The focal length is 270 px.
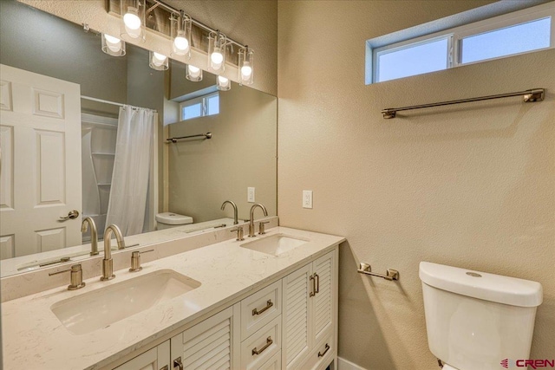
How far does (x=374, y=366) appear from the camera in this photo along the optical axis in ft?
5.43

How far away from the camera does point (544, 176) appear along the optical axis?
120 centimetres

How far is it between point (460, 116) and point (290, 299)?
1.23 meters

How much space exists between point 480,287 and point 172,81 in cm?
177

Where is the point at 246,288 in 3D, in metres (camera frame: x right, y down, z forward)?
(-0.12, 0.39, 1.04)

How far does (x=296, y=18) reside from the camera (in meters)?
1.93

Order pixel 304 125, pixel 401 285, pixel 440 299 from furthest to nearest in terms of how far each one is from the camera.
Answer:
pixel 304 125 > pixel 401 285 > pixel 440 299

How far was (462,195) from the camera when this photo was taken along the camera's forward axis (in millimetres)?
1371

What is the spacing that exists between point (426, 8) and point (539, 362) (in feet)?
5.85

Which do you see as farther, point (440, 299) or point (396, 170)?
point (396, 170)

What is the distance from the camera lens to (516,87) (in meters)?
1.23

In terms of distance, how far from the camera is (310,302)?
4.75ft

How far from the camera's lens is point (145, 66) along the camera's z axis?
135 cm

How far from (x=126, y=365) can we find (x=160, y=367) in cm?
11

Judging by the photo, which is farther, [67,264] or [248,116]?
[248,116]

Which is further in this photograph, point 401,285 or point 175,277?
point 401,285

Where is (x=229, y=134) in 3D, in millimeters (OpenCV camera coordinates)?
(-332, -347, 1886)

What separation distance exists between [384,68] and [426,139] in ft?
1.82

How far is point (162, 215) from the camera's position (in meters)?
1.46

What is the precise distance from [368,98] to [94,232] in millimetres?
1570

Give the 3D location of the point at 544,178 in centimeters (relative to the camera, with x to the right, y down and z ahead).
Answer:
(117, -3, 120)

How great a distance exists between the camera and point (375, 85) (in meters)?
1.60

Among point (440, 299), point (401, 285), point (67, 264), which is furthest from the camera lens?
point (401, 285)
